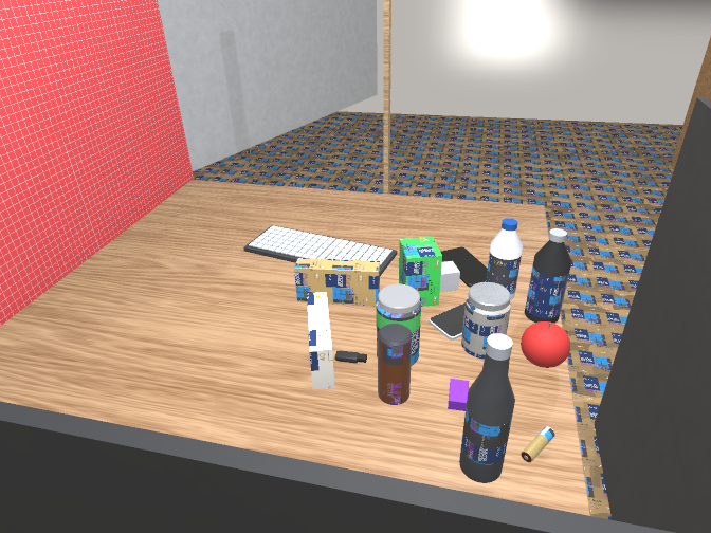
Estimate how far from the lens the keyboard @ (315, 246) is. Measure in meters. Estimated at 1.264 metres.
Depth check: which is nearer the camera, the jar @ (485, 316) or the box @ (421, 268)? That's the jar.
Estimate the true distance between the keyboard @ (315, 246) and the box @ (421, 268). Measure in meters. ~0.337 metres
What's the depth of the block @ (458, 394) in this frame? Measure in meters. About 0.833 metres.
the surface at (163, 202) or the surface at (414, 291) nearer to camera The surface at (414, 291) is nearer.
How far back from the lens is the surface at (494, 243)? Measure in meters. It's 1.035 metres away.
